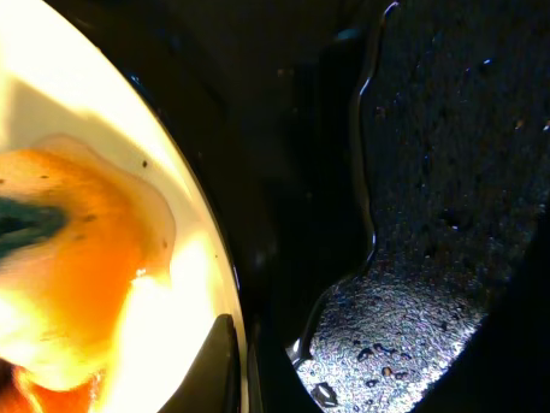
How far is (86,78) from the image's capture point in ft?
0.302

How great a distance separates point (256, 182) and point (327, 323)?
0.038m

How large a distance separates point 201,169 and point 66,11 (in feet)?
0.166

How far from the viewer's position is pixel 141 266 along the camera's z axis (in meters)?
0.101

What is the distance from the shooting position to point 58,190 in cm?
9.2

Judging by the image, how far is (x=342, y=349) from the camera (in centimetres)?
9.6

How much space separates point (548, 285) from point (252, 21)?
0.082 metres

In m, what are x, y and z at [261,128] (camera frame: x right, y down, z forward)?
(-0.003, -0.018, 0.088)

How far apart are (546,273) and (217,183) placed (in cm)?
7.2

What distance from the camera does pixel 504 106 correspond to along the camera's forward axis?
0.078m

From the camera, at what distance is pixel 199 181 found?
9.3 centimetres

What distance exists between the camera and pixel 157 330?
0.106 m

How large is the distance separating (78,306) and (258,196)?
0.052 metres

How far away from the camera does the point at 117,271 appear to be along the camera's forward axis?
0.319 feet

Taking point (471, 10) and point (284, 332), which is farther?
point (284, 332)

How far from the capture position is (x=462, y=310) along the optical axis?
89mm

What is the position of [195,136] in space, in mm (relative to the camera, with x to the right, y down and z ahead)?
(-19, -17, 91)

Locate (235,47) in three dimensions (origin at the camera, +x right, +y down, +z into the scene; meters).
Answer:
(-0.009, -0.035, 0.085)

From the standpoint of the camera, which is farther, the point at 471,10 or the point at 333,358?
the point at 333,358

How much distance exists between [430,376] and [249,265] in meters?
0.049
